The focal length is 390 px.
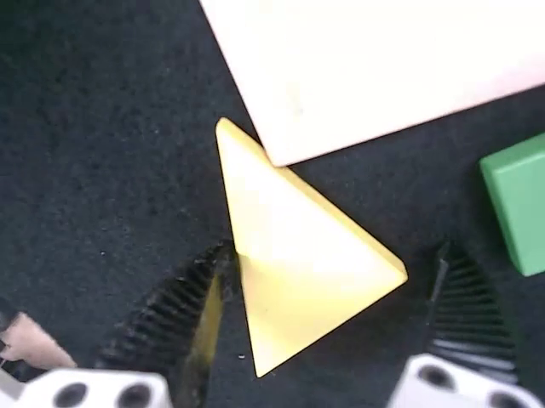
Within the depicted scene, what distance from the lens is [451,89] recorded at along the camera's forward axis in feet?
0.29

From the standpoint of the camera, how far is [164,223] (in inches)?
4.73

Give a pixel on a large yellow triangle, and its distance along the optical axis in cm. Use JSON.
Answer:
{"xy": [298, 255], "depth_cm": 11.4}

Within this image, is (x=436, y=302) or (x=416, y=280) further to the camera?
(x=416, y=280)

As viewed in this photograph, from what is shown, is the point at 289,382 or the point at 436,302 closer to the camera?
the point at 436,302

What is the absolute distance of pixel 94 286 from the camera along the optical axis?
0.14 metres

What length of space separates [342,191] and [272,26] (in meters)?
0.05

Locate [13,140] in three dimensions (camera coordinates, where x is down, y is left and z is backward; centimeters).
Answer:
(-1.6, 7.2, -11.0)

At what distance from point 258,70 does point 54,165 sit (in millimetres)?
67

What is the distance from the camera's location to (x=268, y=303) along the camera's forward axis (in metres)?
0.12

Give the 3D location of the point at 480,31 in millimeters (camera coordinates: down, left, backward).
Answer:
(-36, -46, -83)

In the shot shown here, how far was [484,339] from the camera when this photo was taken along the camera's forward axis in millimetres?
83

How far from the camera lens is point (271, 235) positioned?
0.11m

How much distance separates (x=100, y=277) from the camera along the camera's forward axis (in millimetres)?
134

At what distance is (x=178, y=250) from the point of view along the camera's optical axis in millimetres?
125

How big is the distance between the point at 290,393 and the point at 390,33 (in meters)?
0.14

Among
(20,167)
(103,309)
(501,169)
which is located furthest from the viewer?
(103,309)

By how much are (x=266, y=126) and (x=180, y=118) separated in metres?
0.02
